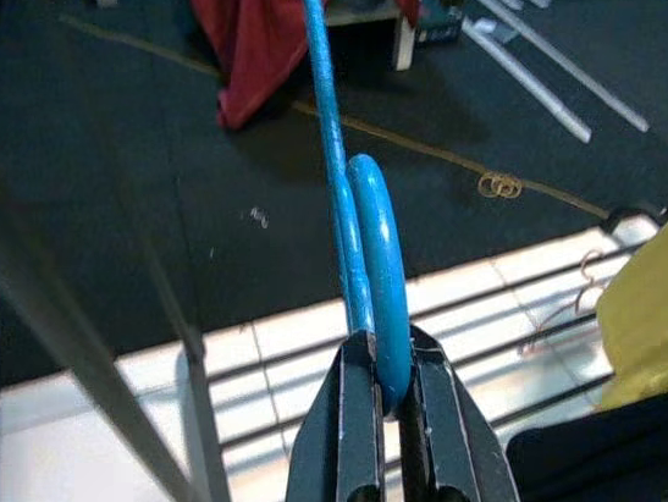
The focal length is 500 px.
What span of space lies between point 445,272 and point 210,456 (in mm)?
608

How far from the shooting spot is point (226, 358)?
0.93 meters

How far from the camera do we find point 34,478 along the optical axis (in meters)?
0.80

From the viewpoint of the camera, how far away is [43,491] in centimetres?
78.7

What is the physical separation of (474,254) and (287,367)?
492 mm

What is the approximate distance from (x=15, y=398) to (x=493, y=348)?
2.878 feet

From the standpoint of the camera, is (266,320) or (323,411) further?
(266,320)

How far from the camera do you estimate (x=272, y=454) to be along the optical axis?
32.47 inches

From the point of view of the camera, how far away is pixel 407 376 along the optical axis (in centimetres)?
8.6

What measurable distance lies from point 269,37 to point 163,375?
843mm

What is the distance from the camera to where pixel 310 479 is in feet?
0.23

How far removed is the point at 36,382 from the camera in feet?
2.92

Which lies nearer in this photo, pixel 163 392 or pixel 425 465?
pixel 425 465

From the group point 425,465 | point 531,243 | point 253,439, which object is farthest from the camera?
point 531,243

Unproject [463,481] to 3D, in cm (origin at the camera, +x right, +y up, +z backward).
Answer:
(1.8, -3.2, -6.7)

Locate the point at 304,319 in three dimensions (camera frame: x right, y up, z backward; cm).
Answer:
(-5.9, -13.7, -99.1)

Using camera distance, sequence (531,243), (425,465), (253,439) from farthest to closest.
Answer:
(531,243), (253,439), (425,465)

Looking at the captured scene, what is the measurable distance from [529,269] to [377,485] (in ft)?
3.66

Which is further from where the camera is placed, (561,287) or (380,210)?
(561,287)

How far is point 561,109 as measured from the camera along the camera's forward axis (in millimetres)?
1520

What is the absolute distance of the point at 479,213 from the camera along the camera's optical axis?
1.20m

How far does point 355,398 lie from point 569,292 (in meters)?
1.11

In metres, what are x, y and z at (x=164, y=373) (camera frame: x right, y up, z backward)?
(-0.311, -0.224, -0.915)
